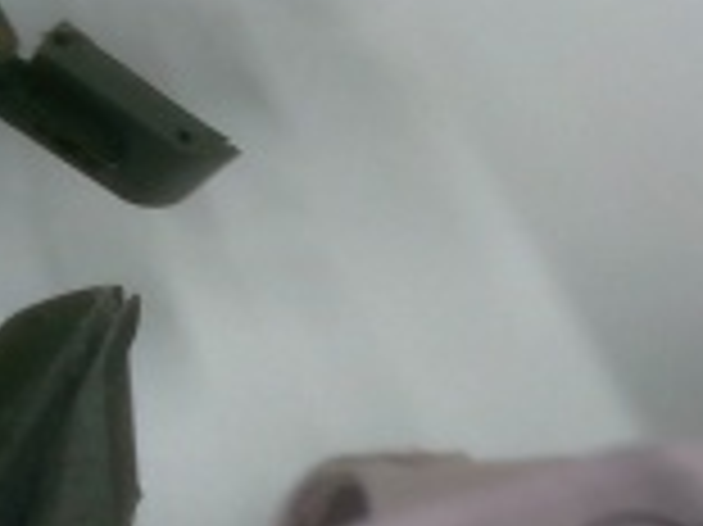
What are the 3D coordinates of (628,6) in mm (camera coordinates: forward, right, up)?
(291, 82, 75)

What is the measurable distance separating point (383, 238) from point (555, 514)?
121 millimetres

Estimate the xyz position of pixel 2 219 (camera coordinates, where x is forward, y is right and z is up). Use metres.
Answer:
(0.224, -0.079, 0.010)

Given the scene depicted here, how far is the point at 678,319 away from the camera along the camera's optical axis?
0.219m

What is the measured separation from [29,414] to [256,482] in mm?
119

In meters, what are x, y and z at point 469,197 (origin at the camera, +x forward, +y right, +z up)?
(0.239, 0.029, 0.016)

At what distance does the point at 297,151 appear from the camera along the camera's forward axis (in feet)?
0.804

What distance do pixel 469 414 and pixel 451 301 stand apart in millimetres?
29

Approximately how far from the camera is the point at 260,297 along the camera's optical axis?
216mm

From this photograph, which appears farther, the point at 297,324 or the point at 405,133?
the point at 405,133

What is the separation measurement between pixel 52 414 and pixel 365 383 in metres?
0.131

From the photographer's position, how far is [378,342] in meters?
0.211

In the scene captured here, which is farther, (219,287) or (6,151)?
(6,151)

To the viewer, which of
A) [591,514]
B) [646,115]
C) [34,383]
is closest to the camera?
[34,383]

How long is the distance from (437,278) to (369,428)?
42mm

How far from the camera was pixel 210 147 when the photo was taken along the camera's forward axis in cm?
18.3

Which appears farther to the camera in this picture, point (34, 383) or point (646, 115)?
point (646, 115)

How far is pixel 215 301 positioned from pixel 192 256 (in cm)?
1.4

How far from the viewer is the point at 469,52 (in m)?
0.274

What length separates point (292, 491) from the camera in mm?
188

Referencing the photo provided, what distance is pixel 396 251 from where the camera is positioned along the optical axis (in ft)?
0.744

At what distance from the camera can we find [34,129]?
179 millimetres

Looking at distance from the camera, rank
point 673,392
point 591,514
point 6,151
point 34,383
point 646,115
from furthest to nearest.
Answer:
point 646,115 → point 6,151 → point 673,392 → point 591,514 → point 34,383
